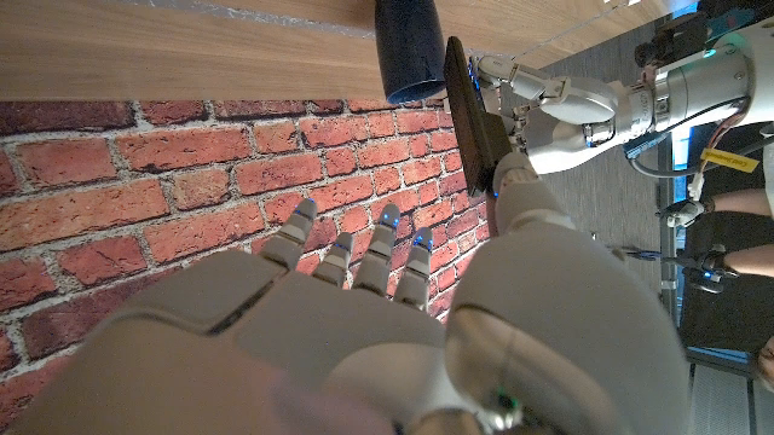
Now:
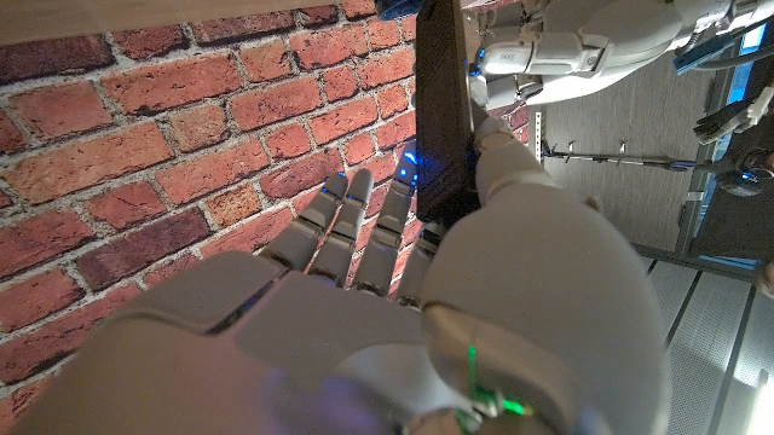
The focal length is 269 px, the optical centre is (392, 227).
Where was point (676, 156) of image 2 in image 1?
[643, 247]
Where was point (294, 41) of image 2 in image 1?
[303, 124]
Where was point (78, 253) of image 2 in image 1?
[28, 310]
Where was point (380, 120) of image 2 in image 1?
[375, 195]
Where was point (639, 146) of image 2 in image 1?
[608, 237]
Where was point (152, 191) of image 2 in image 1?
[137, 246]
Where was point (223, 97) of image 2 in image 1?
[229, 163]
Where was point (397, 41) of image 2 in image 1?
[392, 133]
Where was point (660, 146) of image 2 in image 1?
[627, 238]
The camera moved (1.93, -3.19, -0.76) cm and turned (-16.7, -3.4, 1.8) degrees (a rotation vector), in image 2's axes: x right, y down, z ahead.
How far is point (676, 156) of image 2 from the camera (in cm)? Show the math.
Same point in image 1: (643, 247)
Lens distortion: small
Corrected for the turn = (643, 247) rotated by (16.7, 3.4, -1.8) degrees = (681, 157)
Parallax in x = 681 - 676 = 5 px, too small to triangulate
Depth by eye ~ 143.7 cm
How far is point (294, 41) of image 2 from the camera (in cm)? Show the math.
Same point in image 1: (303, 124)
Lens distortion: small, but non-square pixels can throw off triangulation
Depth by eye ~ 53.5 cm
